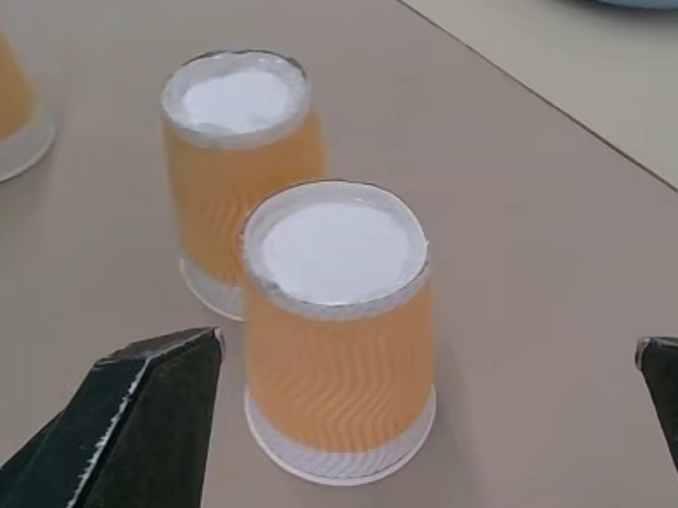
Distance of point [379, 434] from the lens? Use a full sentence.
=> Relative to the camera, point [379, 434] sits at a depth of 21.7 cm.
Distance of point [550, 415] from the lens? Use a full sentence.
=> Relative to the camera, point [550, 415] sits at a depth of 25.3 cm.
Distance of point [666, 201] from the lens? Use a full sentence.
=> Relative to the camera, point [666, 201] sits at a depth of 34.3 cm.
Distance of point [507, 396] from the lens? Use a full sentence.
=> Relative to the camera, point [507, 396] sits at a depth of 25.9 cm.
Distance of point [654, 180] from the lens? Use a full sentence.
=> Relative to the camera, point [654, 180] sits at a depth of 35.5 cm.
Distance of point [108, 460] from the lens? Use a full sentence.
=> Relative to the camera, point [108, 460] sits at a depth of 6.3 cm.
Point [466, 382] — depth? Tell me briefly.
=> The depth at point [466, 382] is 26.4 cm.
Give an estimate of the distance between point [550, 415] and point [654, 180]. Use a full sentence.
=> Measured point to point, point [550, 415] and point [654, 180] are 16.6 cm apart.
